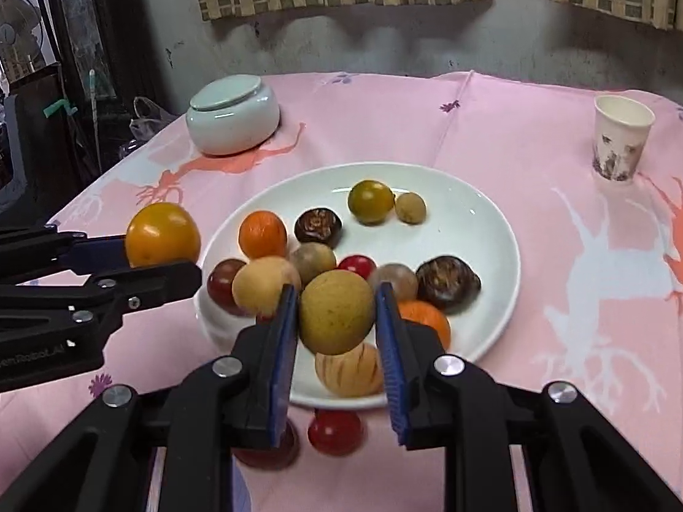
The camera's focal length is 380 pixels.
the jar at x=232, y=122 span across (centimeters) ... 13.3
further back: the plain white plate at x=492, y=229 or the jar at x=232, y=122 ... jar
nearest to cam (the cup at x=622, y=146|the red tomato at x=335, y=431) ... red tomato
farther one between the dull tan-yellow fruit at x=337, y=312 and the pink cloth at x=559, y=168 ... pink cloth
